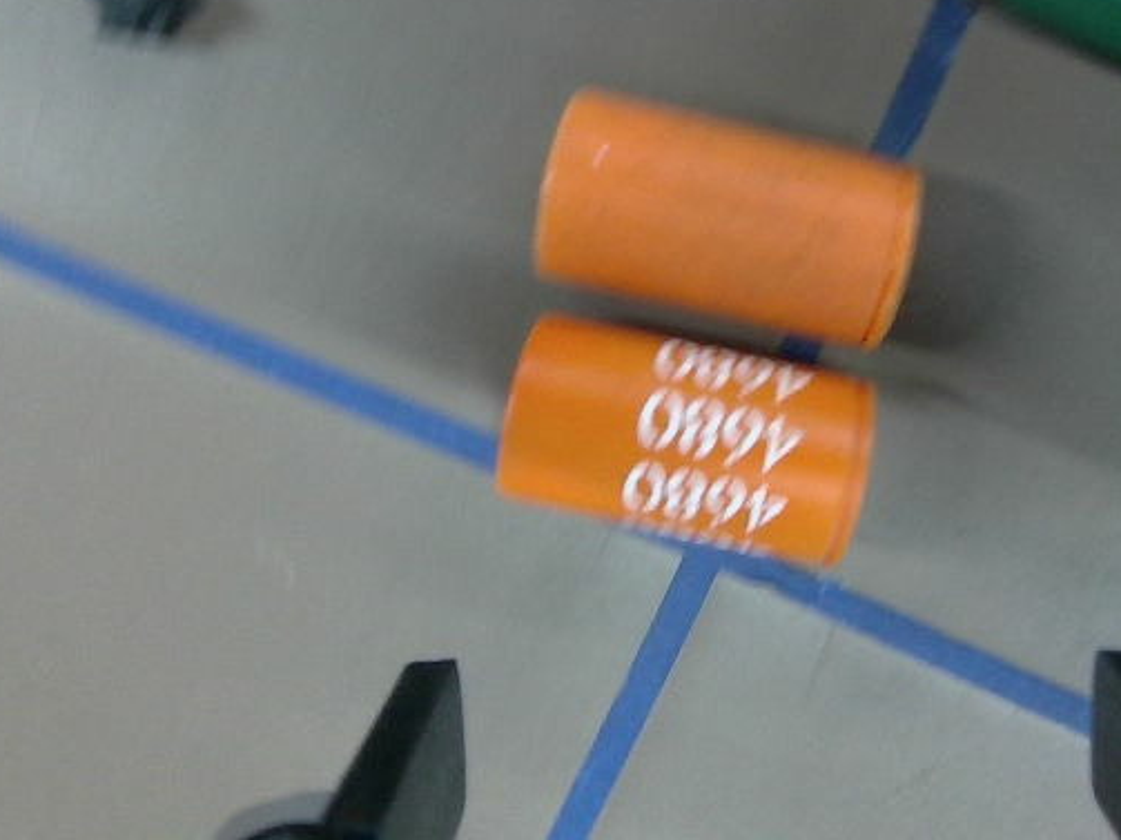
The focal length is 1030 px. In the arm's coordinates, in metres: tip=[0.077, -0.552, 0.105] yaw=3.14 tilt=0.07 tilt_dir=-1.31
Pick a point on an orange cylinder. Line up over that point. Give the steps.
Orange cylinder: pixel (674, 206)
Where the gripper would land: (752, 552)
Error right in the image ≈ -0.015 m
Error up in the image ≈ 0.078 m
Image right, in the arm's axes = (cos(yaw), sin(yaw)) = (cos(3.14), sin(3.14)) = (-1.000, 0.002)
Image up, in the arm's axes = (-sin(yaw), cos(yaw)) = (-0.002, -1.000)
Move = error right × image right + error up × image up = -0.015 × (-1.000, 0.002) + 0.078 × (-0.002, -1.000) = (0.015, -0.078) m
New position = tip + move = (0.077, -0.552) + (0.015, -0.078) = (0.092, -0.630) m
Distance to move = √(0.015² + (-0.078)²) = 0.079 m
Lined up to begin with (within 0.02 m)? 0.079 ≥ 0.02, so no
